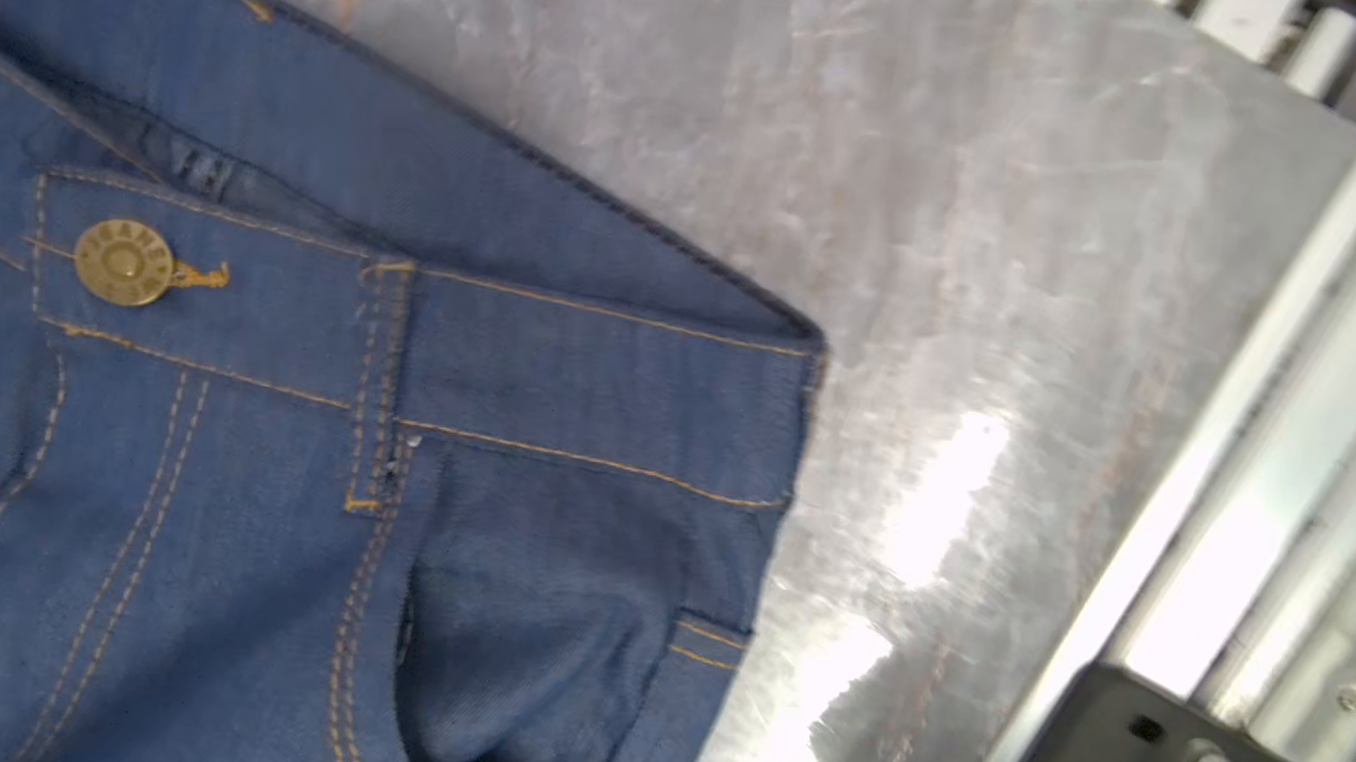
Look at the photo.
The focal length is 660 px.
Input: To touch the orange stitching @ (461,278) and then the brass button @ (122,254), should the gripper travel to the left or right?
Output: left
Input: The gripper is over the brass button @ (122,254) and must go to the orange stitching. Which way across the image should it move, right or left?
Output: right
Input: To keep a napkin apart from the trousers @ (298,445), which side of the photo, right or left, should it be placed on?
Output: right
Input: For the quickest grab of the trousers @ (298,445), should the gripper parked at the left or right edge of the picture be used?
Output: left
